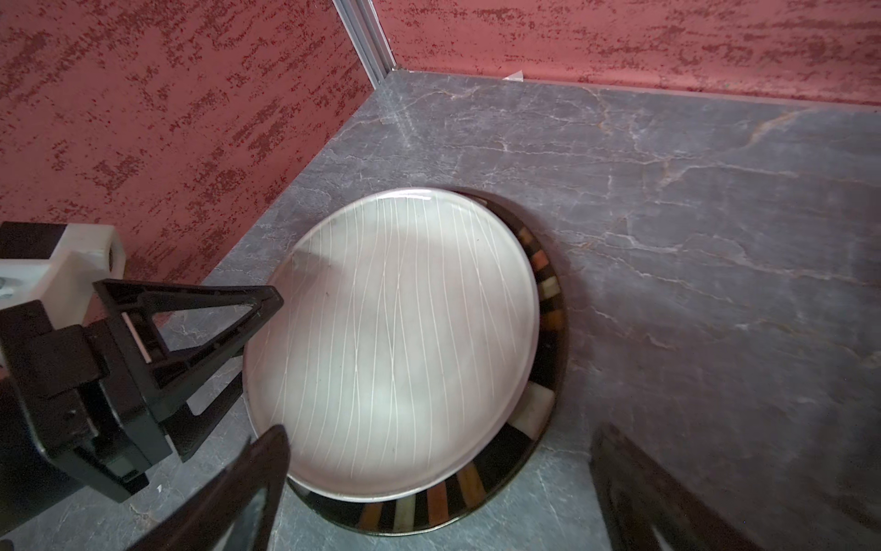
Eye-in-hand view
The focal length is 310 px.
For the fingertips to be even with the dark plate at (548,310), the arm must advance 0.098 metres.
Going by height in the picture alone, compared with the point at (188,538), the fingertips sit higher.
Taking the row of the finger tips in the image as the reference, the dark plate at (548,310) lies above it.
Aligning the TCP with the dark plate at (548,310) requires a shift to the right.
